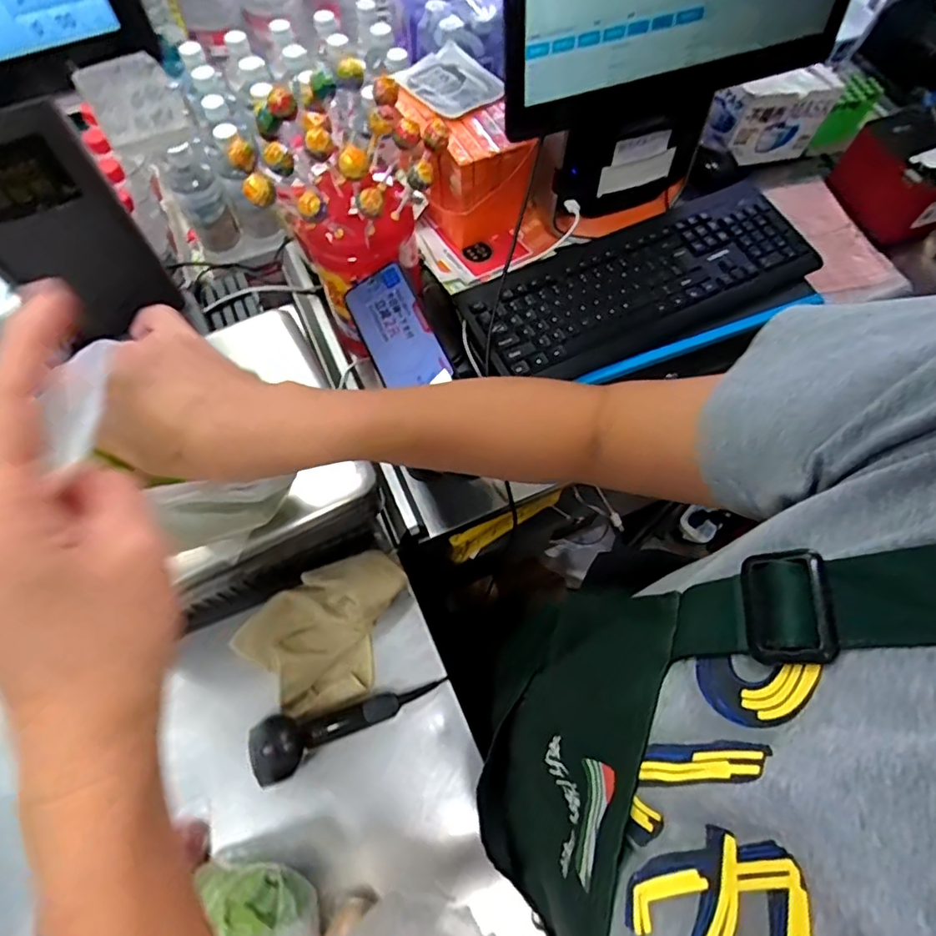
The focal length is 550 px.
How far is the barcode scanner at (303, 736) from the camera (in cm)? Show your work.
Endpoints: (260, 786), (447, 678)
Physical size ≈ 22.4 cm
Size in the image = √((447 - 260)² + (786 - 678)²) = 216 px
Depth = focal length × physical size / size in the image = 550 × 22.4 / 216 = 57.0 cm
